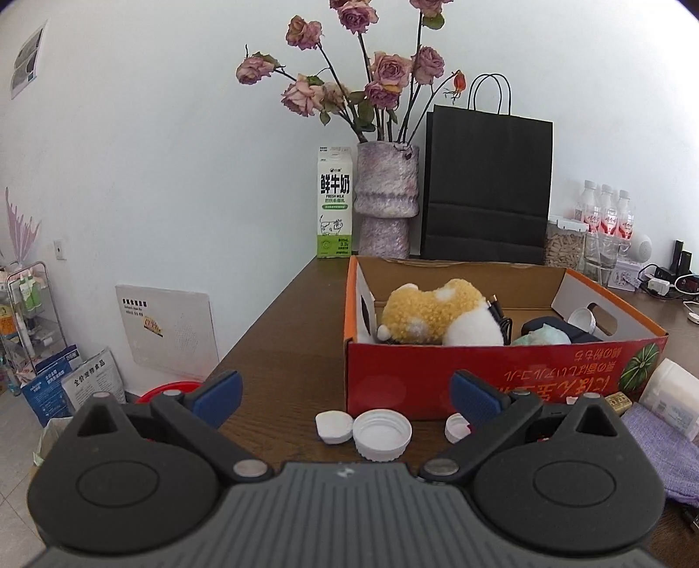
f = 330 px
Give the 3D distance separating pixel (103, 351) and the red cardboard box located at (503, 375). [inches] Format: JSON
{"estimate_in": 55.3}
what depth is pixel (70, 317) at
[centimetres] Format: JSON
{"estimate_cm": 107.2}
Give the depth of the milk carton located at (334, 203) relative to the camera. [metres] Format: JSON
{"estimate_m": 0.647}
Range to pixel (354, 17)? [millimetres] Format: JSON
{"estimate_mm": 370}
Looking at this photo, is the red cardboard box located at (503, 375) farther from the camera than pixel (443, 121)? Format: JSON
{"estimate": false}
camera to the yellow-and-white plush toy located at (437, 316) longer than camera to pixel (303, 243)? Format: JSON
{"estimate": false}
